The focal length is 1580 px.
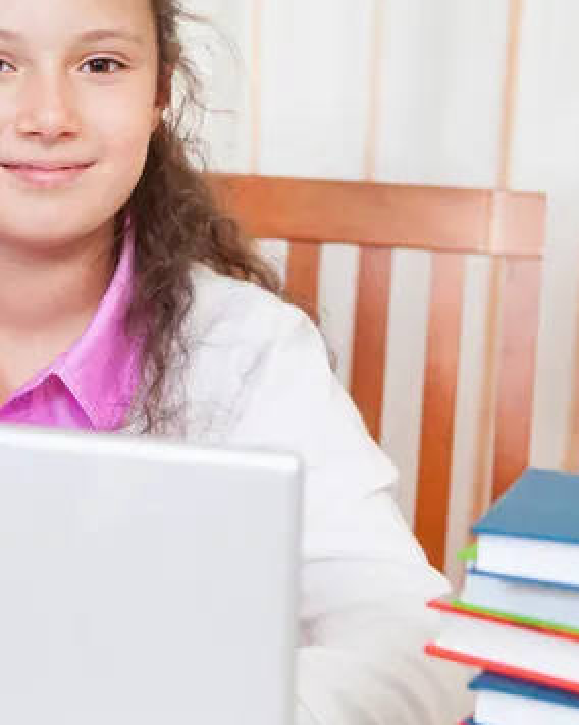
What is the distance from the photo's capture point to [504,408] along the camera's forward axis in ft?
4.66

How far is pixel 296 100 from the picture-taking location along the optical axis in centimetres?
234

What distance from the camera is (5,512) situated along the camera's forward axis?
540 millimetres

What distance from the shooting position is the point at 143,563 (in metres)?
0.54

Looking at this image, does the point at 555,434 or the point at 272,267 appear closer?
the point at 272,267

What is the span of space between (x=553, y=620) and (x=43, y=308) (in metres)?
0.75

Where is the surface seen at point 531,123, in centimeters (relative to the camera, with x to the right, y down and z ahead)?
(35, -34, 229)

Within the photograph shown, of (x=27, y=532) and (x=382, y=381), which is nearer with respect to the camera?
(x=27, y=532)

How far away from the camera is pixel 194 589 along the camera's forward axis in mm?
538

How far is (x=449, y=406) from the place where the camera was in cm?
143

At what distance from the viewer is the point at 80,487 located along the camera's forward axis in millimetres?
535

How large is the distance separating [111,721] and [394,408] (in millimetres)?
1828

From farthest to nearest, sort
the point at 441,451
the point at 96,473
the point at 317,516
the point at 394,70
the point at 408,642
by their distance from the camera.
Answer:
the point at 394,70 > the point at 441,451 > the point at 317,516 > the point at 408,642 > the point at 96,473

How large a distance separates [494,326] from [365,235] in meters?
0.95

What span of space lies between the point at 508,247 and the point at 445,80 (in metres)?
0.96

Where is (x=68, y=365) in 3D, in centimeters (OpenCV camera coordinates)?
(-17, 0, 123)

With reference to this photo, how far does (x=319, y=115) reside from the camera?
2345mm

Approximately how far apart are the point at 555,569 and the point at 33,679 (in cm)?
21

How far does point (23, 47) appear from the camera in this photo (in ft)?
3.82

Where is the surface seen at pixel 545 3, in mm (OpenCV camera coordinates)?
(359, -506, 2258)

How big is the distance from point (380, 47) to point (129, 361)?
3.80 ft

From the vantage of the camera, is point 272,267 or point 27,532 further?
point 272,267

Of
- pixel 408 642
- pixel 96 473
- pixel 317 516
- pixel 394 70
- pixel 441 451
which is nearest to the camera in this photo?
pixel 96 473
